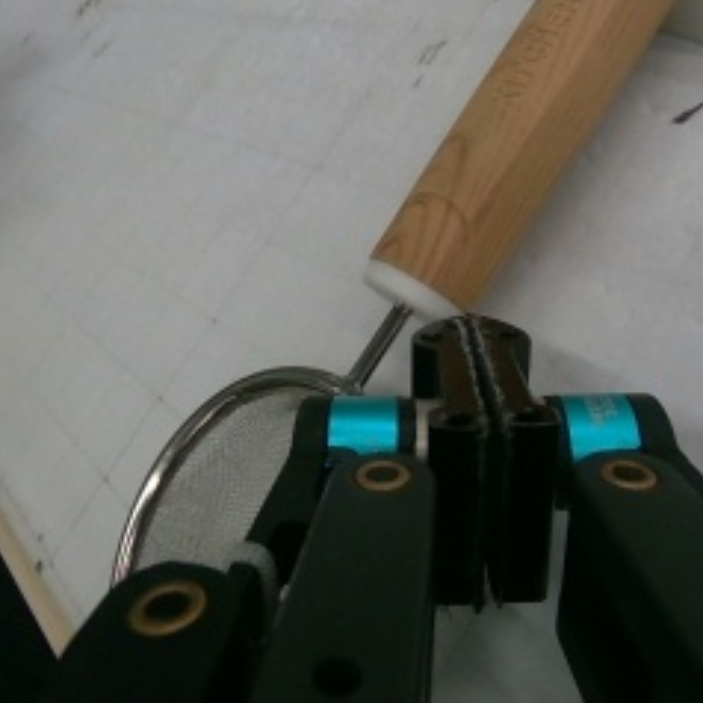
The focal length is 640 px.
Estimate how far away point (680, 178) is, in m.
0.12
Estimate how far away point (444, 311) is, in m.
0.11
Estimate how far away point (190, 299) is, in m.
0.17
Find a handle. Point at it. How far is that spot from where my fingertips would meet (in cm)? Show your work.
Where the fingertips would meet: at (448, 397), depth ≈ 11.2 cm
Handle: at (574, 48), depth ≈ 11.2 cm
Ahead = object depth - fingertip depth = 11.2 - 11.2 = 0.0 cm
Right of the fingertips ≈ 2.2 cm
Down from the fingertips ≈ -6.1 cm
Straight-line distance = sqrt(ahead^2 + right^2 + down^2) = sqrt(0.0^2 + 2.2^2 + (-6.1)^2) = 6.5 cm
